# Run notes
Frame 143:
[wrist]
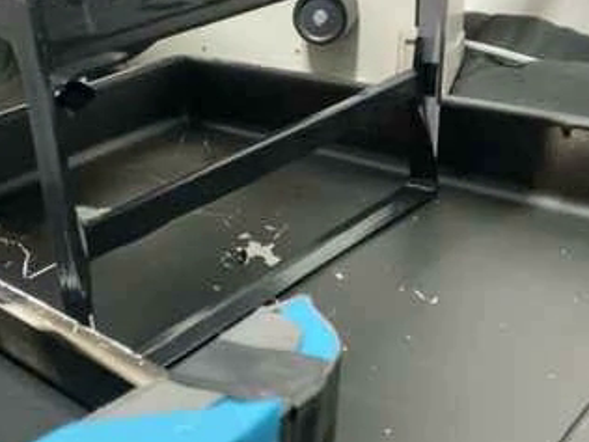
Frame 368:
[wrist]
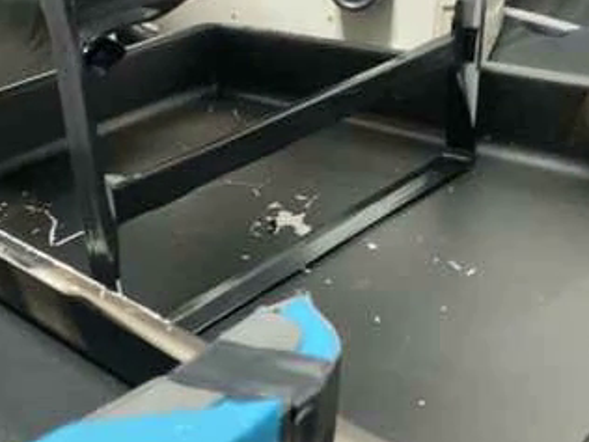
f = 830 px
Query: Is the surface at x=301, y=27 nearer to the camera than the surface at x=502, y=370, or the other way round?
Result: For the surface at x=502, y=370 versus the surface at x=301, y=27, closer to the camera is the surface at x=502, y=370.
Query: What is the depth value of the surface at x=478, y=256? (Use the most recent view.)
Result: From the look of it, the surface at x=478, y=256 is 38.5 cm from the camera.
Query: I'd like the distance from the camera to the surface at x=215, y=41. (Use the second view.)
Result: The estimated depth of the surface at x=215, y=41 from the camera is 58.7 cm.
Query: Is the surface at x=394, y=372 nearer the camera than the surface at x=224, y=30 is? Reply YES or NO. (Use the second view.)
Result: YES
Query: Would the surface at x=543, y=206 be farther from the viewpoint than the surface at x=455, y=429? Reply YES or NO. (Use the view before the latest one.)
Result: YES
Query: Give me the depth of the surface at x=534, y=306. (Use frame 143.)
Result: From the look of it, the surface at x=534, y=306 is 37.6 cm from the camera.
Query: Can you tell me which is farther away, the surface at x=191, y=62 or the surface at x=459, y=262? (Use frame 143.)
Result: Of the surface at x=191, y=62 and the surface at x=459, y=262, the camera is farther from the surface at x=191, y=62.
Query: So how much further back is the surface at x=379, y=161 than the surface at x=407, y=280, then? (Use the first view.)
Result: The depth of the surface at x=379, y=161 minus the depth of the surface at x=407, y=280 comes out to 11.8 cm.
